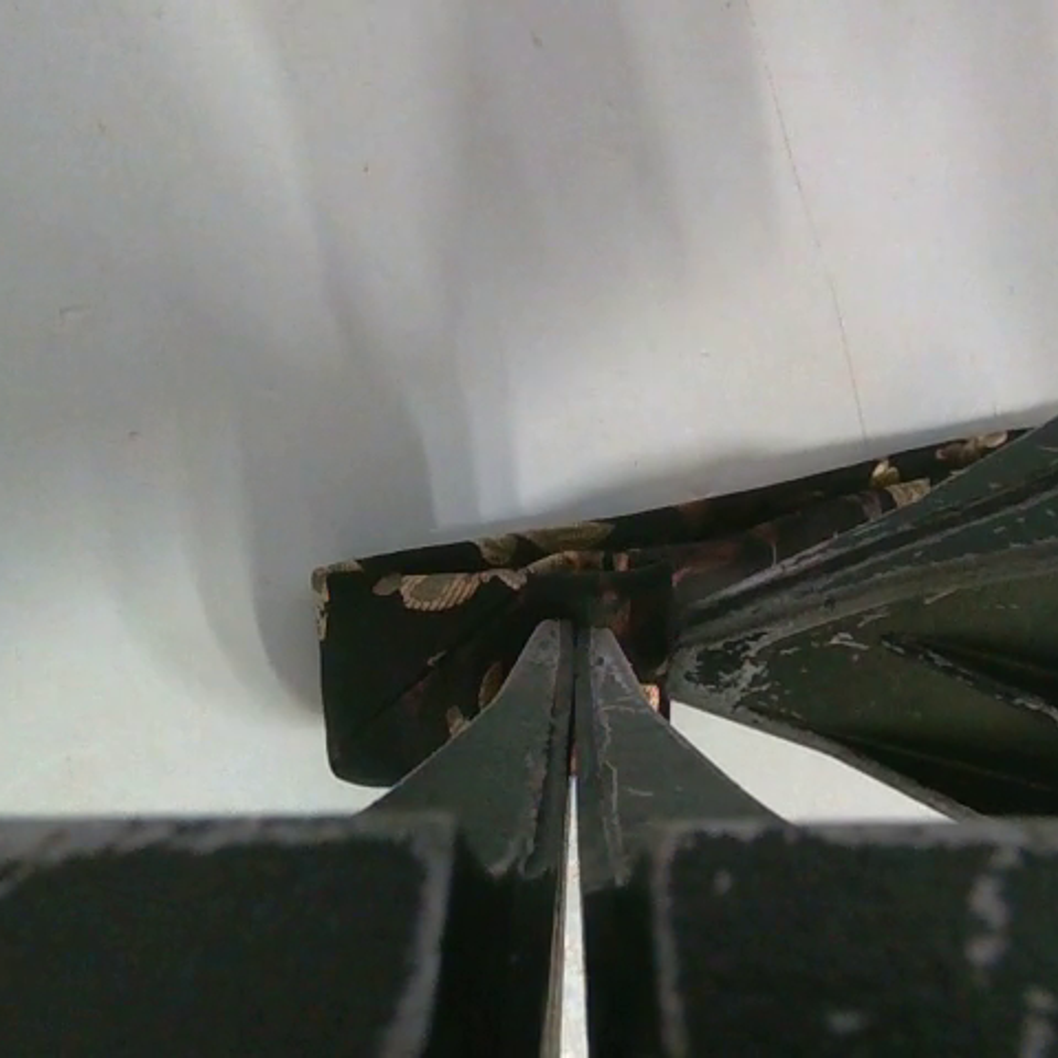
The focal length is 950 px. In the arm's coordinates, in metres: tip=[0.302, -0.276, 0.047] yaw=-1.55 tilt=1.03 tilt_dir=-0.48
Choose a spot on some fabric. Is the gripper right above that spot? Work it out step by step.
Fabric: pixel (428, 611)
Going straight down, the gripper lands at: (447, 618)
Gap right in the picture ≈ -0.018 m
Gap up in the picture ≈ 0.005 m
Picture right, in the arm's axes = (cos(yaw), sin(yaw)) = (cos(-1.55), sin(-1.55)) = (0.021, -1.000)
Picture up, in the arm's axes = (-sin(yaw), cos(yaw)) = (1.000, 0.021)
Move = gap right * picture right + gap up * picture up = -0.018 * (0.021, -1.000) + 0.005 * (1.000, 0.021) = (0.005, 0.018) m
Target = tip + move = (0.302, -0.276) + (0.005, 0.018) = (0.307, -0.258) m
Distance to move = sqrt(0.005^2 + 0.018^2) = 0.019 m
Lined up (within 0.02 m)? 0.019 < 0.02, so yes
